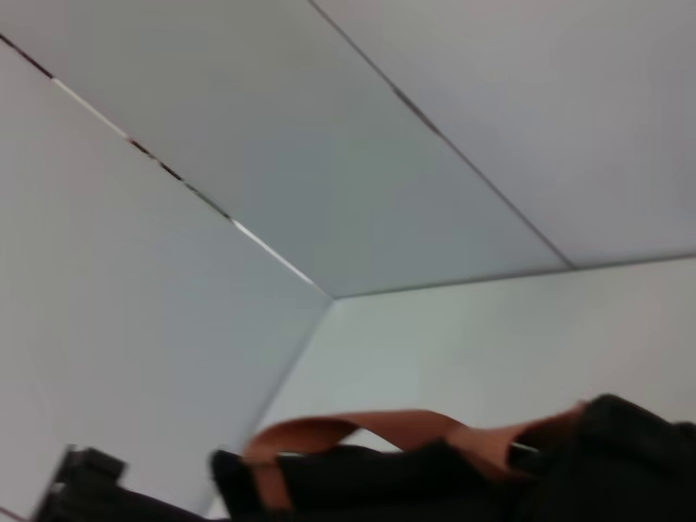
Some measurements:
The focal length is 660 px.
Compute the depth of the surface at (200, 487) in camera coordinates.
780 mm
Where along the depth axis is the surface at (361, 59), counting from the camera?
466 mm
Range to the surface at (462, 23)?
394 mm
Depth of the surface at (90, 120) from the viewer?
747 mm
what depth is the surface at (666, 294) at
475 mm
What distance separates the surface at (419, 203) from the camera?
600 mm
Find the depth of the surface at (447, 319).
668 mm
The surface at (462, 23) is how far from the surface at (447, 319)?
341 mm
